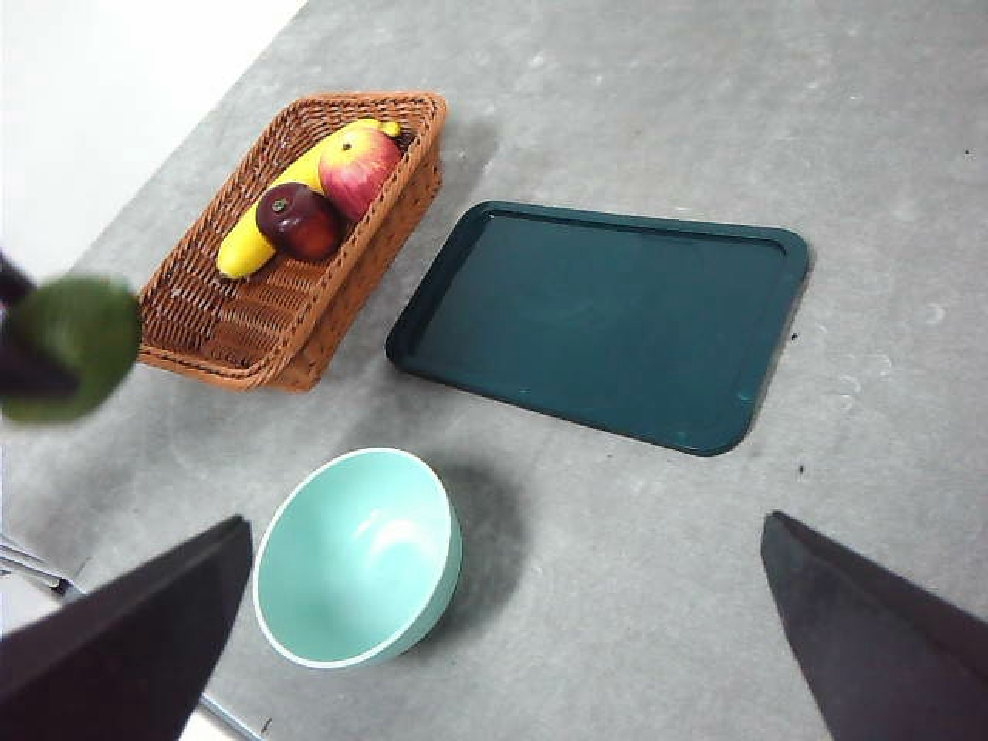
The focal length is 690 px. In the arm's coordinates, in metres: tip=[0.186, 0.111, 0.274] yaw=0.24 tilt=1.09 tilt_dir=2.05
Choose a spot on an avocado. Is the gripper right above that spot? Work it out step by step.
Avocado: at (67, 348)
Spot straight below the gripper: below the image
Offset right in the image ≈ -0.207 m
Offset up in the image ≈ 0.128 m
Image right, in the arm's axes = (cos(yaw), sin(yaw)) = (cos(0.24), sin(0.24)) = (0.971, 0.238)
Image up, in the arm's axes = (-sin(yaw), cos(yaw)) = (-0.238, 0.971)
Move = offset right * image right + offset up * image up = -0.207 * (0.971, 0.238) + 0.128 * (-0.238, 0.971) = (-0.231, 0.075) m
Target = tip + move = (0.186, 0.111) + (-0.231, 0.075) = (-0.045, 0.186) m
Length of the move = sqrt((-0.231)^2 + 0.075^2) = 0.243 m
Lined up (within 0.02 m)? 0.243 >= 0.02, so no
